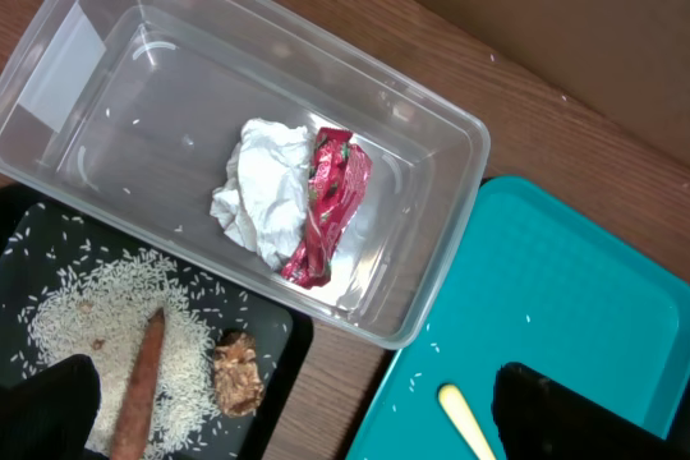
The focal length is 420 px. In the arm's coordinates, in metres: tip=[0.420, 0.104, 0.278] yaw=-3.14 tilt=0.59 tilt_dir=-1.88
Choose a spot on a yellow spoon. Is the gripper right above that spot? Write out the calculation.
Yellow spoon: pixel (451, 398)
Spot straight below the gripper: (232, 299)
Gap right in the picture ≈ 0.206 m
Gap up in the picture ≈ -0.092 m
Picture right, in the arm's axes = (cos(yaw), sin(yaw)) = (cos(-3.14), sin(-3.14)) = (-1.000, -0.002)
Picture up, in the arm's axes = (-sin(yaw), cos(yaw)) = (0.002, -1.000)
Move = gap right × picture right + gap up × picture up = 0.206 × (-1.000, -0.002) + (-0.092) × (0.002, -1.000) = (-0.206, 0.092) m
Goal = tip + move = (0.420, 0.104) + (-0.206, 0.092) = (0.214, 0.196) m
Distance to move = √((-0.206)² + 0.092²) = 0.226 m
Lined up (within 0.02 m)? 0.226 ≥ 0.02, so no
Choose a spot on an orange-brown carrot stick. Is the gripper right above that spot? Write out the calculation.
Orange-brown carrot stick: pixel (130, 438)
Spot straight below the gripper: (232, 299)
Gap right in the picture ≈ -0.079 m
Gap up in the picture ≈ -0.108 m
Picture right, in the arm's axes = (cos(yaw), sin(yaw)) = (cos(-3.14), sin(-3.14)) = (-1.000, -0.002)
Picture up, in the arm's axes = (-sin(yaw), cos(yaw)) = (0.002, -1.000)
Move = gap right × picture right + gap up × picture up = -0.079 × (-1.000, -0.002) + (-0.108) × (0.002, -1.000) = (0.079, 0.108) m
Goal = tip + move = (0.420, 0.104) + (0.079, 0.108) = (0.499, 0.212) m
Distance to move = √(0.079² + 0.108²) = 0.134 m
Lined up (within 0.02 m)? 0.134 ≥ 0.02, so no
